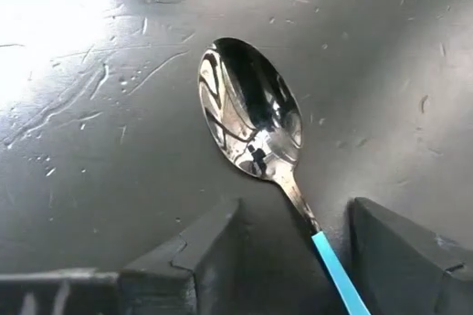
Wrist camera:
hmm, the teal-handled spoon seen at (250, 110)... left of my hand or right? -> Left.
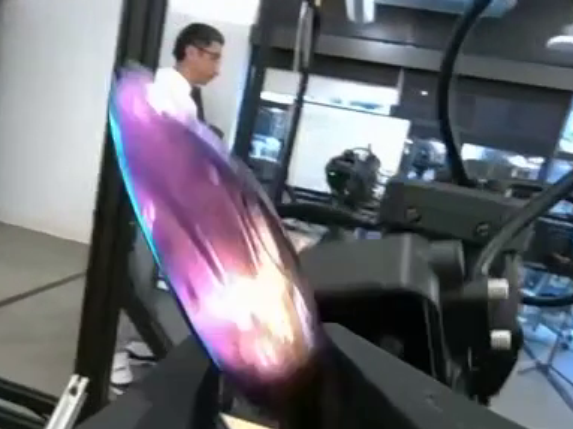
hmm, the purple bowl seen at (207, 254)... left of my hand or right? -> Left.
